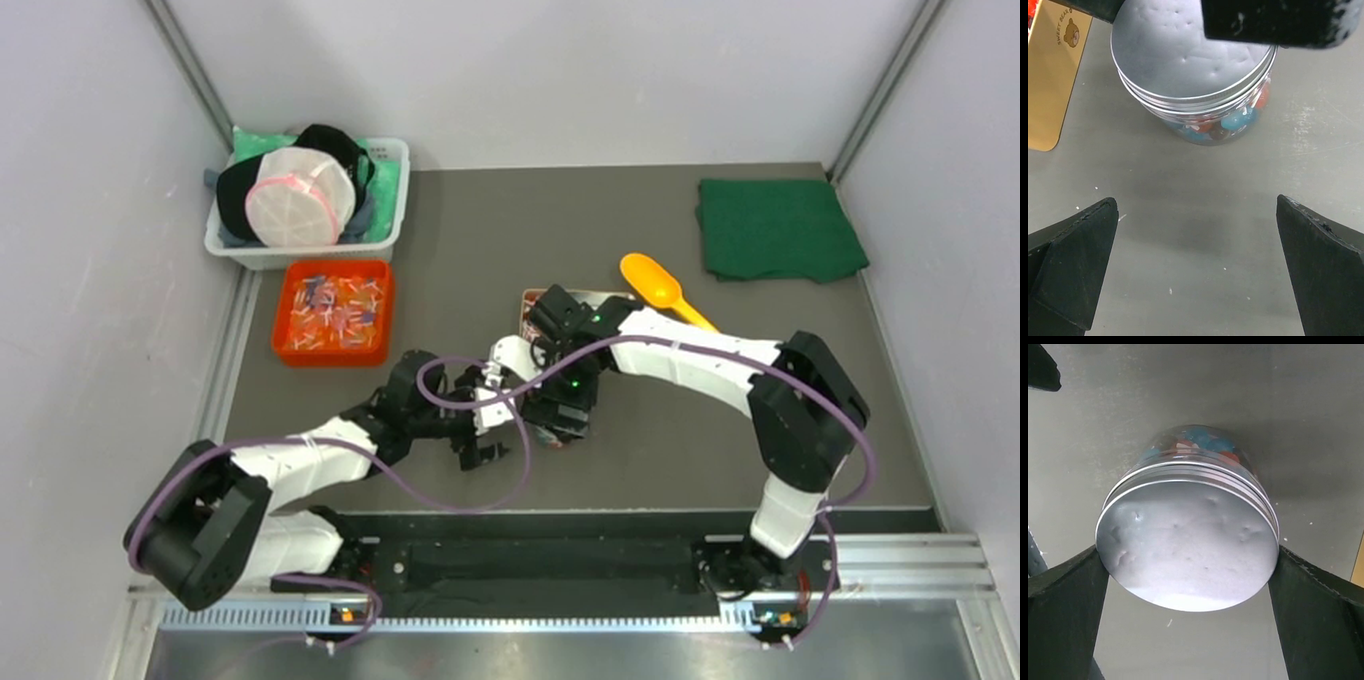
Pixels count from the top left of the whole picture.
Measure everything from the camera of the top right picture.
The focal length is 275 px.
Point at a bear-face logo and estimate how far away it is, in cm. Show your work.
Pixel: (1072, 31)
Opposite edges: (1068, 44), (1075, 24)
Size in pixels = √((1075 - 1068)² + (44 - 24)²) = 21 px
True size ≈ 1.7 cm
Depth = focal length × true size / size in pixels = 275 × 1.7 / 21 = 22.3 cm
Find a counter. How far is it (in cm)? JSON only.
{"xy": [1197, 244], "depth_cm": 18.4}
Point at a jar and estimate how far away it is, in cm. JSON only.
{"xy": [1204, 119], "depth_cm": 13.7}
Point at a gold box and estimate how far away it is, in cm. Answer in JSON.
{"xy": [1039, 91], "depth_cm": 19.3}
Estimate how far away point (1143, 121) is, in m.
0.21
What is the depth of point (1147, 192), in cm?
19.7
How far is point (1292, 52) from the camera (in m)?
0.19
